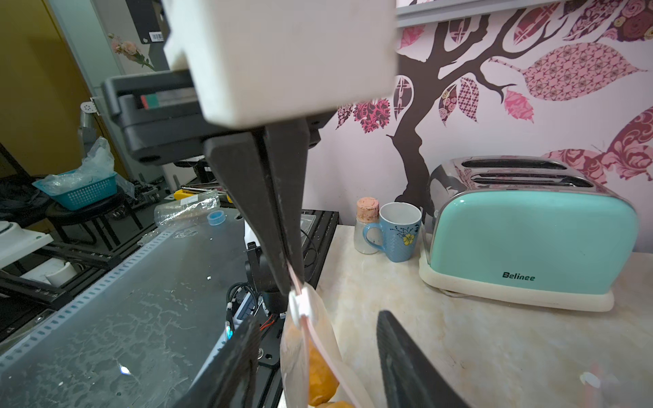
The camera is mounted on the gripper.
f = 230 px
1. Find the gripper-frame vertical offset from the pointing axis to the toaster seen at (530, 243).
The gripper's vertical error to the toaster seen at (530, 243), expressed in its own frame, is 12.4 cm down.
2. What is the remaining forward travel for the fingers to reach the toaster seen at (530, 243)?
21.7 cm in the pointing direction.
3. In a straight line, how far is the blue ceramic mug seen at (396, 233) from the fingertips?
Estimated at 38.9 cm.
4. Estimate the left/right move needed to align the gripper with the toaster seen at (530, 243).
Around 31.6 cm right.
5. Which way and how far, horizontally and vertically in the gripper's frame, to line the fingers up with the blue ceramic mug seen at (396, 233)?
It's 15.0 cm right and 17.4 cm down in the gripper's frame.
